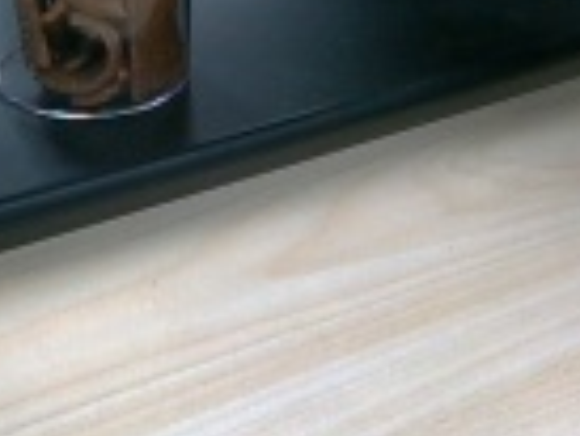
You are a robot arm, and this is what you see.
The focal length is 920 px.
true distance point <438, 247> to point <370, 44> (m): 0.107
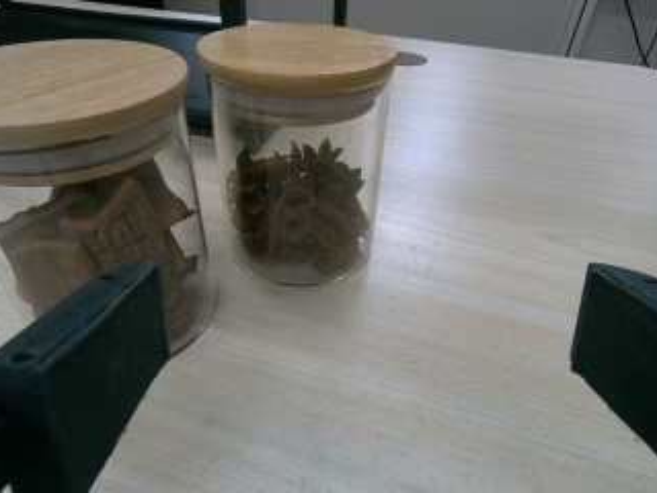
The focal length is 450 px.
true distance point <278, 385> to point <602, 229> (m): 0.179
